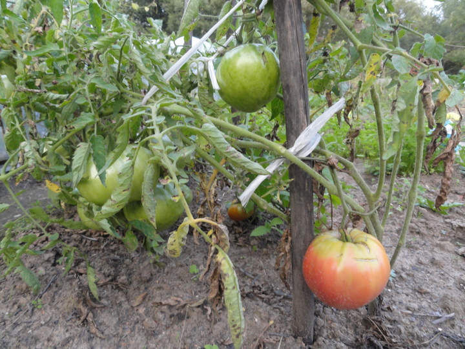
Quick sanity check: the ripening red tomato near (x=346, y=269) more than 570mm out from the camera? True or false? False
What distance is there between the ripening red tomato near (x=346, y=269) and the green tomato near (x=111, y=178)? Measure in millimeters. 285
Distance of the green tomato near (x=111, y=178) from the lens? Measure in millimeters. 420
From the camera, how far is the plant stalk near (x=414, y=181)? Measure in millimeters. 473
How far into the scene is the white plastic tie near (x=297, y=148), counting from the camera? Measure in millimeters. 423
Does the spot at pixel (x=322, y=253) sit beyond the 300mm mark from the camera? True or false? True
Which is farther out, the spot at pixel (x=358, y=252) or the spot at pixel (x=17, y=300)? spot at pixel (x=17, y=300)
